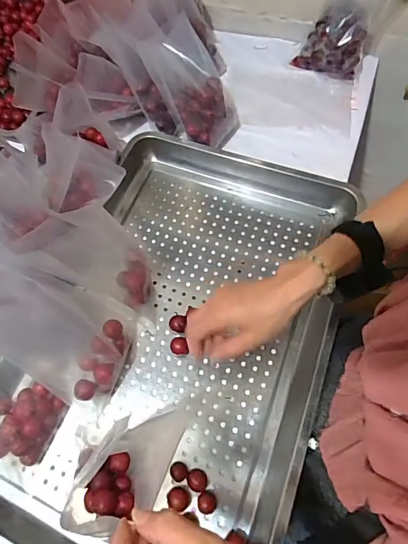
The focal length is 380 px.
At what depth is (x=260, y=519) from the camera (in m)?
0.45

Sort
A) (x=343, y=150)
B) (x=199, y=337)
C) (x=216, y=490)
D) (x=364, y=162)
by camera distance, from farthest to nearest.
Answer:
(x=364, y=162)
(x=343, y=150)
(x=216, y=490)
(x=199, y=337)

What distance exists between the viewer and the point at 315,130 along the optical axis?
696mm

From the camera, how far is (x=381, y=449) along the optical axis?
0.32 meters

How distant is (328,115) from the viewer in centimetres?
71.2

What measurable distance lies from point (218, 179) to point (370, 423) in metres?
0.44

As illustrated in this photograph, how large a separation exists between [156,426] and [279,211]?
0.38m

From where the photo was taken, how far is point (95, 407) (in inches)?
20.30

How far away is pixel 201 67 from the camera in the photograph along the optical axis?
59.1cm

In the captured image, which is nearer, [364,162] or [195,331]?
[195,331]

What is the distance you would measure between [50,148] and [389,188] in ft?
3.28

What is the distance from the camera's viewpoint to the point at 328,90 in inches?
29.02

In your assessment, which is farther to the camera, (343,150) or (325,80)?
(325,80)

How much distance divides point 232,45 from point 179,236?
19.73 inches

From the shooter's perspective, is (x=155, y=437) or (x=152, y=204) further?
(x=152, y=204)

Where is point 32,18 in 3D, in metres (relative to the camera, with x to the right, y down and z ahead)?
(-0.385, -0.568, 0.768)

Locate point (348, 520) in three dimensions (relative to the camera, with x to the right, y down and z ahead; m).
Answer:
(0.131, 0.228, 0.386)

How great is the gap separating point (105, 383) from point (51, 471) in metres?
0.12

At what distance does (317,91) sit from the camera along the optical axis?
2.416ft

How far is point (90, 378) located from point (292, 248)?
13.77 inches

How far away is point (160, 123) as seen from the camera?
65.5 centimetres

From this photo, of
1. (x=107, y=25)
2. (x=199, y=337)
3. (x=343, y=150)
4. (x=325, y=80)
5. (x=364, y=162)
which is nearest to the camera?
(x=199, y=337)

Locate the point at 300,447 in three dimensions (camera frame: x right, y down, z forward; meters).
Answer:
(0.105, 0.195, 0.457)
